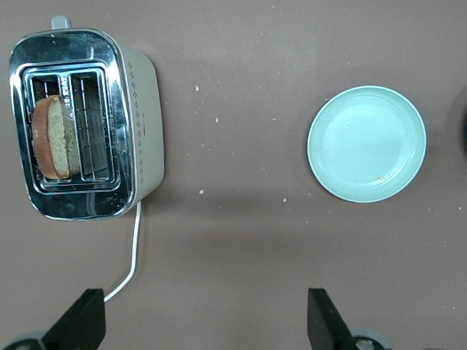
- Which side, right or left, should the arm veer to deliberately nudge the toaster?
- left
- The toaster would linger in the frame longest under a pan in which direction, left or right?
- left
